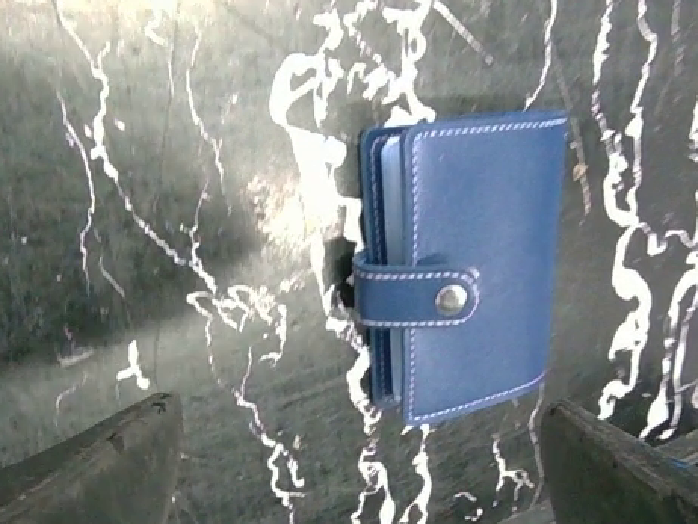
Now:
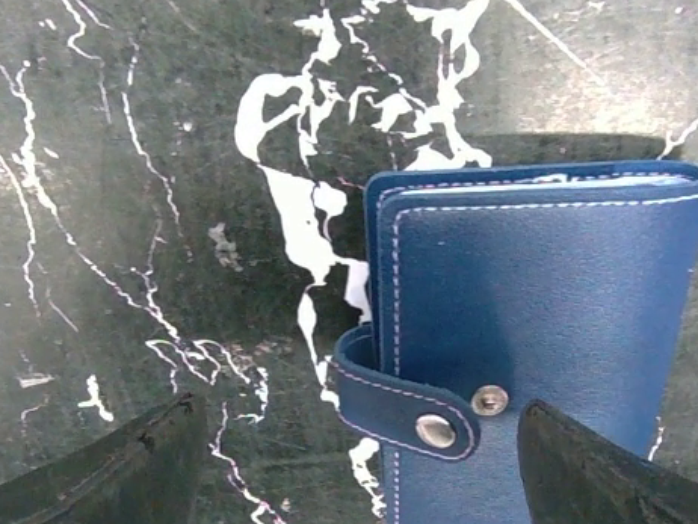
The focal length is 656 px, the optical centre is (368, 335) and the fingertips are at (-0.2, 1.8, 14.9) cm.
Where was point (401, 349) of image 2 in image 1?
[418, 244]
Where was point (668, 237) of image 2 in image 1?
[552, 151]
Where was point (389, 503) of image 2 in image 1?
[406, 391]
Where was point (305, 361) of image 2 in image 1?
[315, 294]
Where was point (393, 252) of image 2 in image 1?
[413, 170]
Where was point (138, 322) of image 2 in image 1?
[181, 278]
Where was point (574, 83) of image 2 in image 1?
[477, 62]
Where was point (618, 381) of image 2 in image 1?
[531, 264]
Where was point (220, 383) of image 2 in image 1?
[247, 328]
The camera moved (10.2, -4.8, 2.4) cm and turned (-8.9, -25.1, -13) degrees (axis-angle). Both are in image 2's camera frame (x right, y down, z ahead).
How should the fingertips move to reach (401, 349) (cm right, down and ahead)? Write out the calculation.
Match in image 1: (418, 244)
Lens distortion: small
Without the rotation = (418, 244) rotated by (8.9, 25.1, 13) degrees = (783, 167)
Disparity in x = 783 − 401 = 382 px
Pixels from centre = 783 − 368 = 415 px
Depth = (focal length × move right − pixels from centre × move ahead) / disparity = (656 × 10.2 − 415 × 2.4) / 382 = (6691.2 − 996) / 382 = 5695.2 / 382 = 14.9 cm
Right of the camera = (x − centre x) × depth / focal length = (401 − 368) × 14.9 / 656 = 0.7 cm
Down from the camera = (y − centre y) × depth / focal length = (349 − 335) × 14.9 / 656 = 0.3 cm
Offset = (right, down, depth) − fingertips = (0.7, 0.3, 14.9) − (-0.2, 1.8, 14.9) = (0.9, -1.5, 0.0) cm
Between the fingers? maybe
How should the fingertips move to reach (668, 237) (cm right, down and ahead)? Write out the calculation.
Match in image 1: (552, 151)
Lens distortion: small
Without the rotation = (552, 151) rotated by (8.9, 25.1, 13) degrees = (1031, 64)
Disparity in x = 1031 − 668 = 363 px
Pixels from centre = 1031 − 368 = 663 px
Depth = (focal length × move right − pixels from centre × move ahead) / disparity = (656 × 10.2 − 663 × 2.4) / 363 = (6691.2 − 1591.2) / 363 = 5100 / 363 = 14.0 cm
Right of the camera = (x − centre x) × depth / focal length = (668 − 368) × 14.0 / 656 = 6.4 cm
Down from the camera = (y − centre y) × depth / focal length = (237 − 335) × 14.0 / 656 = -2.1 cm
Offset = (right, down, depth) − fingertips = (6.4, -2.1, 14.0) − (-0.2, 1.8, 14.9) = (6.6, -3.9, -0.9) cm
Between the fingers? no
